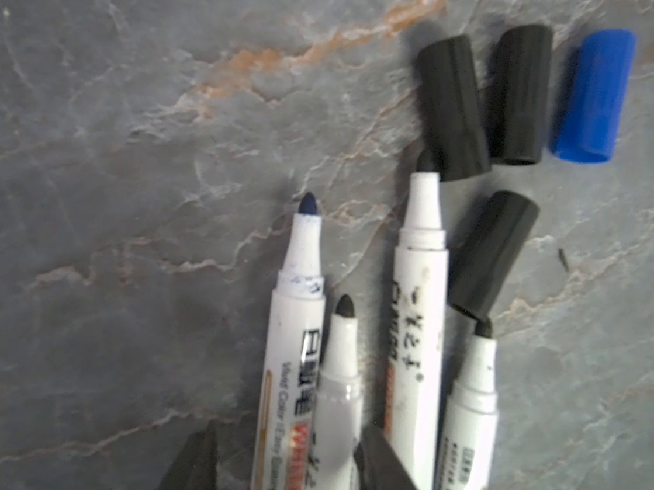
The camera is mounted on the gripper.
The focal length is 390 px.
From this vantage point, how far off is the black-tipped pen located at (341,376)? Give it in inches. Answer in JSON.
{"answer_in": 4.1}
Of the spot at (394,474) and the spot at (365,181), which is a longer way from the camera? Answer in JSON.
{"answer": "spot at (365,181)"}
How far into the scene is the blue-tipped pen located at (287,371), counting from the camera? Give it in inches. Answer in JSON.
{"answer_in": 4.1}
quick q: the spot at (424,360) farther from cam than the spot at (56,328)? Answer in JSON.
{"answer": true}
